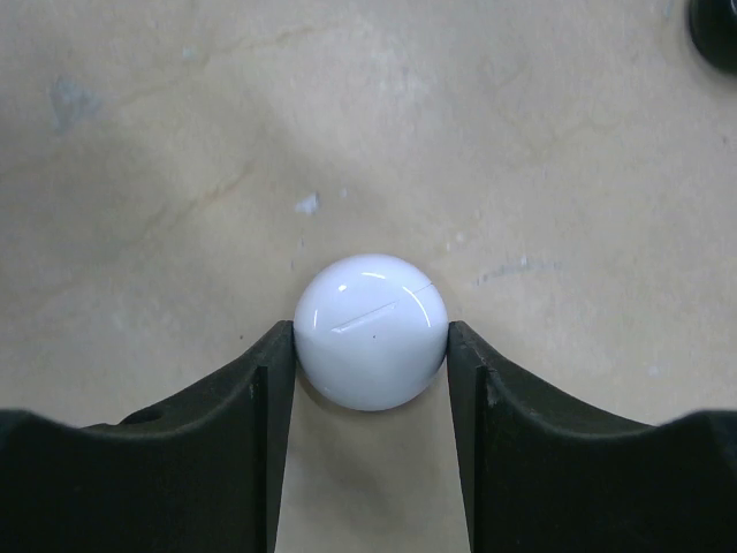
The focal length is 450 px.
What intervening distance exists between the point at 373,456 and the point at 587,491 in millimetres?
112

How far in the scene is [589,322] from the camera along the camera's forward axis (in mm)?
164

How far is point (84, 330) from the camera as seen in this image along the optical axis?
0.15m

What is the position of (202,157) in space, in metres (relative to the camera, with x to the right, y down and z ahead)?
(-0.059, -0.042, 0.152)

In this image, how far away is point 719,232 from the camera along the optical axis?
6.60 inches

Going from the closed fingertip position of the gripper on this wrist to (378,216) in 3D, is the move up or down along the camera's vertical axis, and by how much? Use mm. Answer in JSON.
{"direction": "up", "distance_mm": 39}

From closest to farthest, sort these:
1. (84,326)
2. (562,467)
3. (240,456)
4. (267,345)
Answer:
(562,467) < (240,456) < (267,345) < (84,326)

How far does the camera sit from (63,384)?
149 mm

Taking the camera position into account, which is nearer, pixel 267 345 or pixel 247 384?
pixel 247 384

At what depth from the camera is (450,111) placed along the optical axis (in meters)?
0.16

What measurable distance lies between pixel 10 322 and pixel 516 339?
0.17 m

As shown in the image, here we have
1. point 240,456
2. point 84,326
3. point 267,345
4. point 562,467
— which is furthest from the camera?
point 84,326

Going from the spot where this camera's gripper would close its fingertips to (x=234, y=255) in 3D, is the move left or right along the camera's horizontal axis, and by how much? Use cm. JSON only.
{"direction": "left", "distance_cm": 4.7}

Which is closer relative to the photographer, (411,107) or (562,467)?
(562,467)

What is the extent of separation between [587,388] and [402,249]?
85mm

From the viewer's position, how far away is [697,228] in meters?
0.17

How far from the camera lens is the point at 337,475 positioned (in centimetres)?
15.7

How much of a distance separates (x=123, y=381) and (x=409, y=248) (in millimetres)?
107

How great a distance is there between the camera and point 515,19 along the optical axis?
0.525 ft

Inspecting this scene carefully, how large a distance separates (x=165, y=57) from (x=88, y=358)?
0.10m

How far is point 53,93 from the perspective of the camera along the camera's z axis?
147 mm

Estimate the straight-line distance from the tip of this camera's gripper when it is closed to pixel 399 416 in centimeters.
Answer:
3.4

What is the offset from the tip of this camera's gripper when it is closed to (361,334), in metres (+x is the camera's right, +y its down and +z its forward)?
(-0.003, -0.001, -0.017)

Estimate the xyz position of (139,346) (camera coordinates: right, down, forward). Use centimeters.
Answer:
(-7.9, 2.1, 15.1)

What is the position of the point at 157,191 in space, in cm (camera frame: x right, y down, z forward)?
(-7.3, -3.0, 15.1)

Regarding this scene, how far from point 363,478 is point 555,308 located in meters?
0.09

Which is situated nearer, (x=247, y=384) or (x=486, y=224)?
(x=247, y=384)
